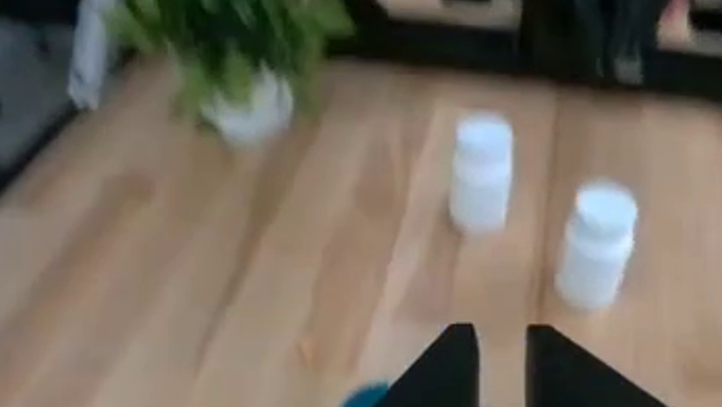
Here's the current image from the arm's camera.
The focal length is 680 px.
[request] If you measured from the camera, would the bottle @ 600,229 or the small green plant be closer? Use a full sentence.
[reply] Looking at the bottle @ 600,229 and the small green plant, the camera sits closer to the bottle.
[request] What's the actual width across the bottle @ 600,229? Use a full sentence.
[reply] In reality, the bottle @ 600,229 is 3.8 cm wide.
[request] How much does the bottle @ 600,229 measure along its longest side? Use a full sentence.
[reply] Physically, the bottle @ 600,229 is about 8.0 cm in length.
